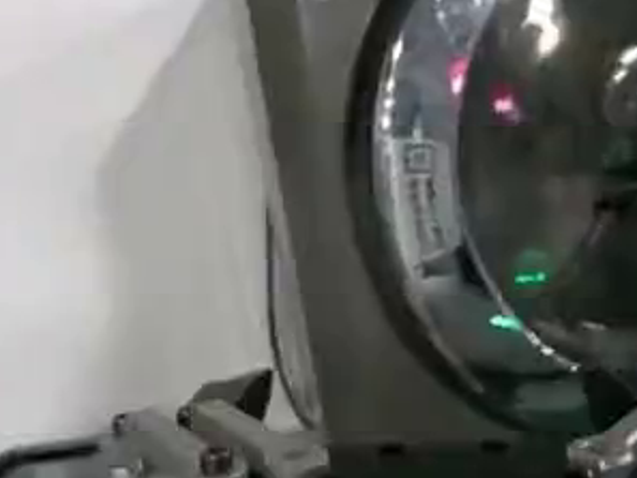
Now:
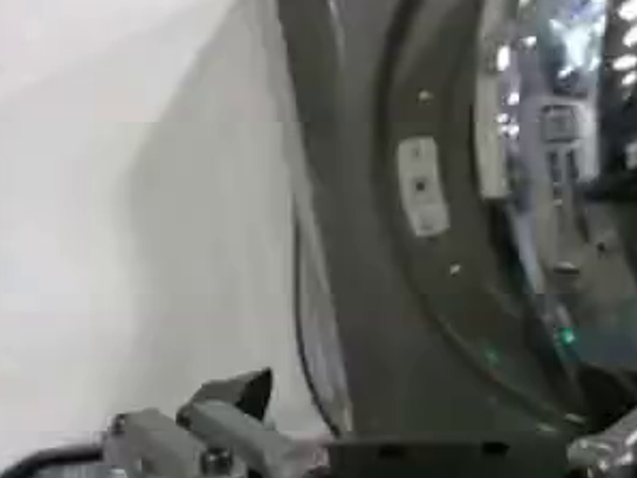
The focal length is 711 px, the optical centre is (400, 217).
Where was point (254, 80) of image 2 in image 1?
[226, 78]
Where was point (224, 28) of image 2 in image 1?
[196, 26]
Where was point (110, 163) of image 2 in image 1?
[81, 161]
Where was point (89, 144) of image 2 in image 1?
[59, 141]
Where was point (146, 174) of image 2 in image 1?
[118, 172]
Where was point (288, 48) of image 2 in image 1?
[260, 60]
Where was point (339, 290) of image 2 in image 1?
[310, 298]
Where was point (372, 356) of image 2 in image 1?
[341, 362]
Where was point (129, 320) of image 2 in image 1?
[101, 318]
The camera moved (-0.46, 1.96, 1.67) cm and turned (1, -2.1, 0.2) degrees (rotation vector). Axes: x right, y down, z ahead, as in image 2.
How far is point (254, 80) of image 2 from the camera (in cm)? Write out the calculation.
Same point in image 1: (226, 78)
Lens distortion: small
Without the rotation = (226, 78) rotated by (-1, 2.1, -0.2) degrees = (253, 92)
Shift in y = 92 - 80 = 12 px
Pixels from centre = 92 - 217 = -125 px
Depth = (focal length * move down - pixels from centre * move ahead) / shift = (711 * 1.96 - (-125) * 1.67) / 12 = (1393.56 - (-208.75)) / 12 = 1602.31 / 12 = 133.5 cm
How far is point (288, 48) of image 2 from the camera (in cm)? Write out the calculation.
Same point in image 1: (260, 60)
Lens distortion: small
Without the rotation = (260, 60) rotated by (-1, 2.1, -0.2) degrees = (287, 74)
Shift in y = 74 - 48 = 26 px
Pixels from centre = 74 - 217 = -143 px
Depth = (focal length * move down - pixels from centre * move ahead) / shift = (711 * 1.96 - (-143) * 1.67) / 26 = (1393.56 - (-238.81)) / 26 = 1632.37 / 26 = 62.8 cm
